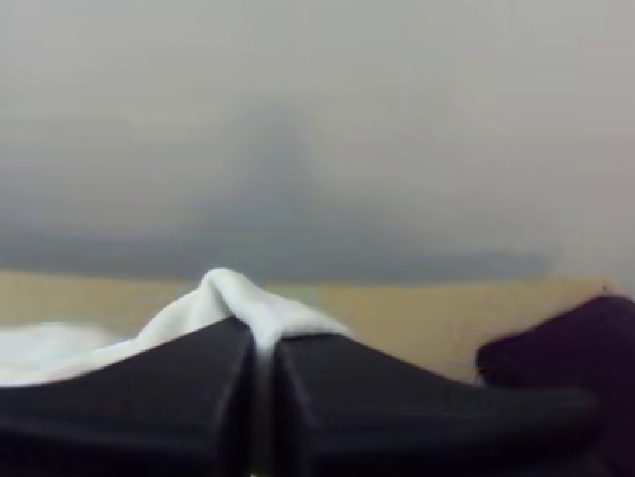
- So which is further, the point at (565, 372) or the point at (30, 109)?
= point at (30, 109)
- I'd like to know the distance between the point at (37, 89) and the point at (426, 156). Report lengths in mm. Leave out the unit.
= 392
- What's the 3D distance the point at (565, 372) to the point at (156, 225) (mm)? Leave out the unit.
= 417
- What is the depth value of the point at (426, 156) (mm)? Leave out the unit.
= 475
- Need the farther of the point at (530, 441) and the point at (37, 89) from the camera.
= point at (37, 89)
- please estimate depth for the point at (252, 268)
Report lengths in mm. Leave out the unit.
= 549
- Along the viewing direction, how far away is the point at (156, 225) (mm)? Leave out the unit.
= 503
